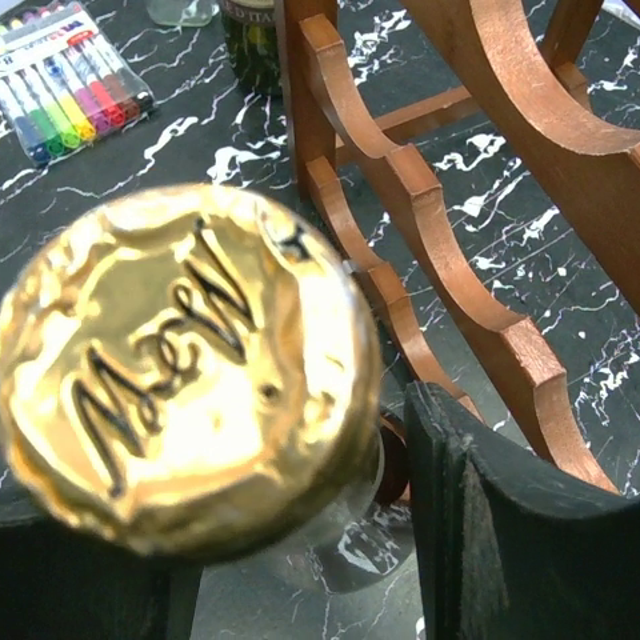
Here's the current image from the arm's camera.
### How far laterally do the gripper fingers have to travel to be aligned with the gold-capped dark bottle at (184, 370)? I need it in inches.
Left 0.5 in

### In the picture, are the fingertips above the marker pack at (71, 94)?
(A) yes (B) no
B

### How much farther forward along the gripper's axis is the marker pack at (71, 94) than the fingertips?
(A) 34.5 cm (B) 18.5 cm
A

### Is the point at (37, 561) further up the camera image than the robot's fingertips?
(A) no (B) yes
A

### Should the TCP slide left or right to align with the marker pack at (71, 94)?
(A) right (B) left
B

